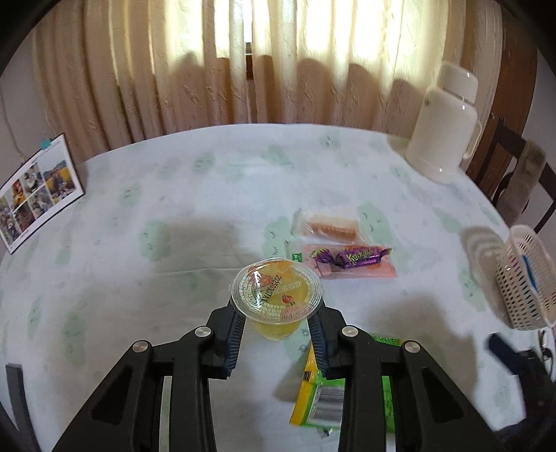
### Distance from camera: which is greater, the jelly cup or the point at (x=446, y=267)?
The point at (x=446, y=267).

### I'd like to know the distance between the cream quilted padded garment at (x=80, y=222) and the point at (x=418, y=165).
I can't tell, because I don't see any cream quilted padded garment.

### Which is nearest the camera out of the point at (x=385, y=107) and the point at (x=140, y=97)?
The point at (x=140, y=97).

